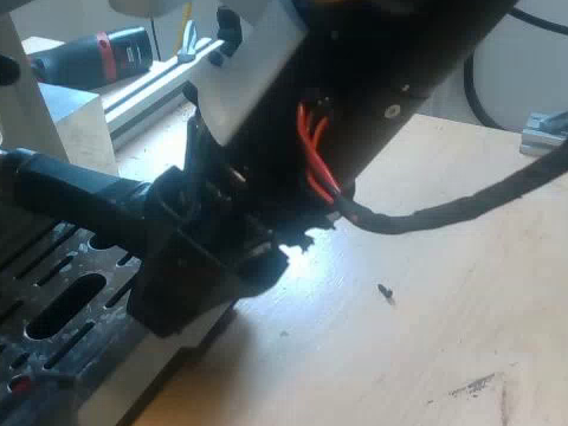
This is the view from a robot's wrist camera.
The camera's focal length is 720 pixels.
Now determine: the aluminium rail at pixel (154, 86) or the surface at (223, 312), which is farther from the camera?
the aluminium rail at pixel (154, 86)
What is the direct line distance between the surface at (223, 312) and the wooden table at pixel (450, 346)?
14.3 centimeters
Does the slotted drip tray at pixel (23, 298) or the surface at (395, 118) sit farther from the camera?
the slotted drip tray at pixel (23, 298)
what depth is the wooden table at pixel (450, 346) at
43.9 centimeters
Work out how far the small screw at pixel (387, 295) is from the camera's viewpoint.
48.0 centimeters
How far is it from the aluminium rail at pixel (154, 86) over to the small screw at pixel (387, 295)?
33.9 centimeters
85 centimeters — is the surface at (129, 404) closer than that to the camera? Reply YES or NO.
YES
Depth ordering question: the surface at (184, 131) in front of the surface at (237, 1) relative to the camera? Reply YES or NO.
NO
